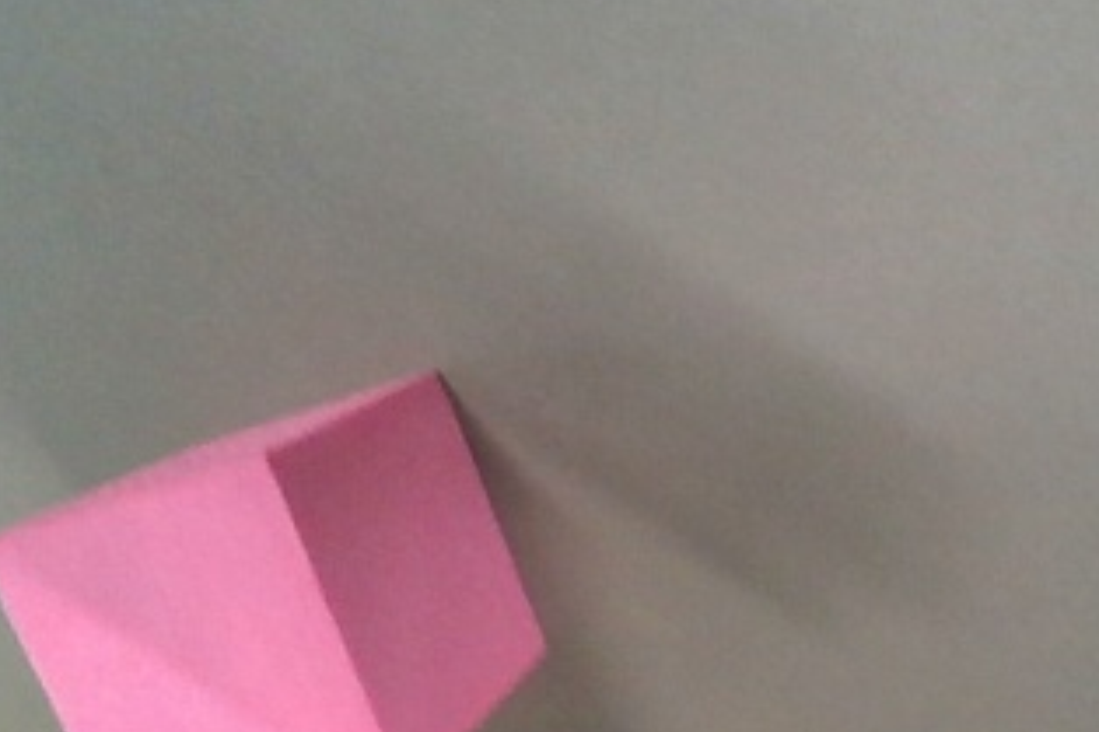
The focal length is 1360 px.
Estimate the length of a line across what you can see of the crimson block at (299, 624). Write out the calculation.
True size ~ 8.2 cm
Edges: (62, 716), (507, 545)
Size in the image = sqrt((507 - 62)**2 + (716 - 545)**2) = 477 px
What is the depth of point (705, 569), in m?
0.25
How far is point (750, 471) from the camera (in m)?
0.25
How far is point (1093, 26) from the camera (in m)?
0.21
